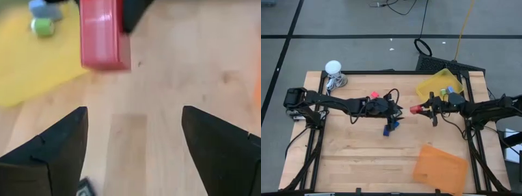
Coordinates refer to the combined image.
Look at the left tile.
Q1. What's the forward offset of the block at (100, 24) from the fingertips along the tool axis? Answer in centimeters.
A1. Something like 4.9cm.

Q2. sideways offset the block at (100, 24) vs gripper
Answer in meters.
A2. Approximately 0.019m left.

